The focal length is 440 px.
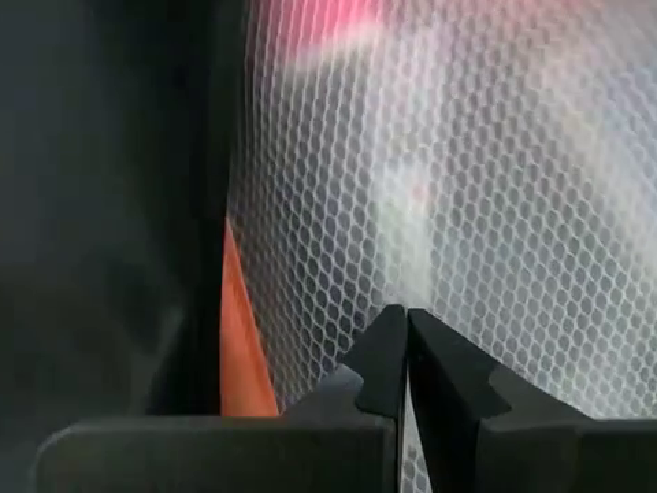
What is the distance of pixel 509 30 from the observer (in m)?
0.11

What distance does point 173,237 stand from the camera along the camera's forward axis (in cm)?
12.6

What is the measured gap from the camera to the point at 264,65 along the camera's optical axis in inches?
4.70

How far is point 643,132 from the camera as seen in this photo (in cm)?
11.5

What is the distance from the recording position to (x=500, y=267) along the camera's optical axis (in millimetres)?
121

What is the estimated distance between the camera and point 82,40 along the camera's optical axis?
0.12 meters

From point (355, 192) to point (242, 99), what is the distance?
4.0 centimetres

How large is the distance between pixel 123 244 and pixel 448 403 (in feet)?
0.32

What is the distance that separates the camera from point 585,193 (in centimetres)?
11.7

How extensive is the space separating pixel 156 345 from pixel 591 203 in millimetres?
128

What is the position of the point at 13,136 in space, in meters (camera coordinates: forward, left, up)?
(0.124, 0.083, 0.029)

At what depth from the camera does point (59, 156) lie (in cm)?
12.4

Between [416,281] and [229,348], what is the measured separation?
2.15 inches

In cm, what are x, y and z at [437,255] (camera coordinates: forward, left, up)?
(11.9, -3.0, -0.2)

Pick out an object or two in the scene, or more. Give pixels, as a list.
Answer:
- mesh (544, 206)
